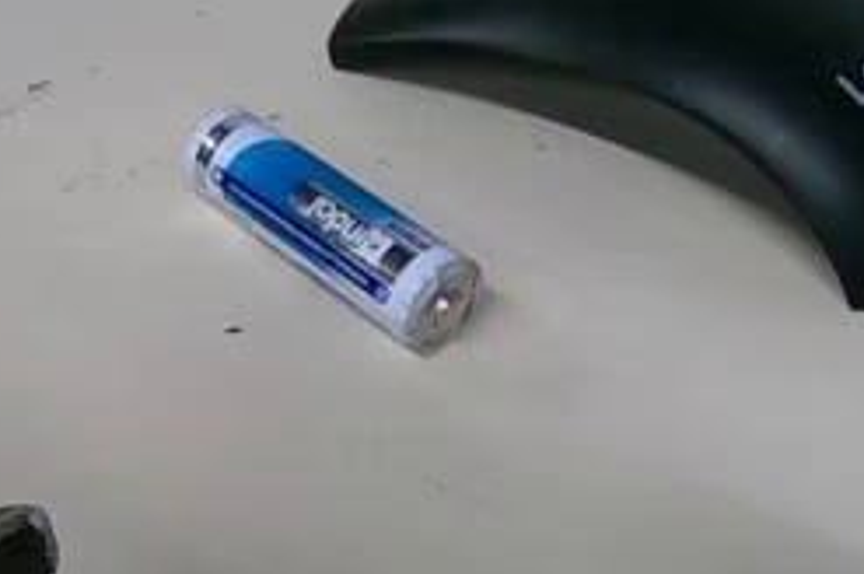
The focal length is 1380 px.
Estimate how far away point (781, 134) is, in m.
0.193
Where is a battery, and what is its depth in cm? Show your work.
Position in the image: (309, 211)
Edge pixels: (303, 268), (357, 186)
Apparent size = sqrt((357 - 303)^2 + (268 - 186)^2) = 98 px
Actual size: about 1.4 cm
Distance = focal length * actual size / apparent size = 1380 * 1.4 / 98 = 19.7 cm
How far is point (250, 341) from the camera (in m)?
0.179
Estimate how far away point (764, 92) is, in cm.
19.4
